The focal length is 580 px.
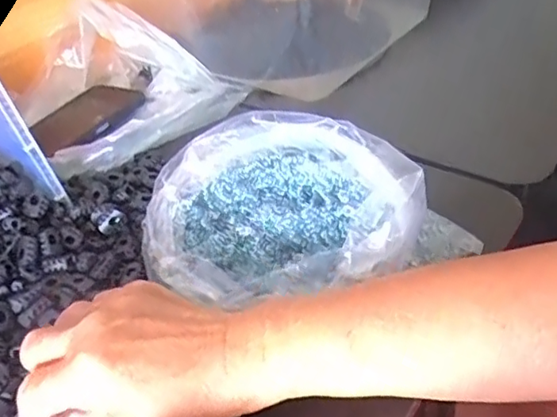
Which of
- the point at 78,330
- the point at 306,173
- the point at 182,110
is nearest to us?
the point at 78,330

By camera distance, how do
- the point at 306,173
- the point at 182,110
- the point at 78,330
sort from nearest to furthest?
1. the point at 78,330
2. the point at 306,173
3. the point at 182,110

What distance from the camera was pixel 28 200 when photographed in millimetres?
441

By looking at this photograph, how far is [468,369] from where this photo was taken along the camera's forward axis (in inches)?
12.01

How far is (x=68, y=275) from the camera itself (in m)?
0.416

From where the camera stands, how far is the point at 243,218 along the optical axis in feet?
1.459

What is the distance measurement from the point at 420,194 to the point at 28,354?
0.845 feet

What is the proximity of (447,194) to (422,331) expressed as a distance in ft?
0.700

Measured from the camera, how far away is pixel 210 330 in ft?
1.014

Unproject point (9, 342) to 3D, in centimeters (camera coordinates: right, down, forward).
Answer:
(-17.0, 8.4, 38.5)

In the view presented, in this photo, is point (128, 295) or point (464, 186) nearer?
point (128, 295)

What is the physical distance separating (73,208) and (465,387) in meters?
0.313

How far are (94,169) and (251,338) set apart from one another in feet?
0.905

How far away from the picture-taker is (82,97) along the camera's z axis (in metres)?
0.635

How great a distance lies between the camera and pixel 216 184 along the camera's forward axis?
0.463 m

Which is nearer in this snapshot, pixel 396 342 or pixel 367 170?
pixel 396 342

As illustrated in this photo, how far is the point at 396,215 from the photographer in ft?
1.283

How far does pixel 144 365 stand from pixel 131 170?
9.85 inches

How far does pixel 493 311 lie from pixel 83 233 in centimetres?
30.0

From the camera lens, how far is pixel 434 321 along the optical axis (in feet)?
0.992

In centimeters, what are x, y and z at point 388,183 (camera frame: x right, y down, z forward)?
(7.8, -1.8, 40.9)

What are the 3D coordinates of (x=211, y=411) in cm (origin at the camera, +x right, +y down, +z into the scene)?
(-3.2, 9.9, 29.3)
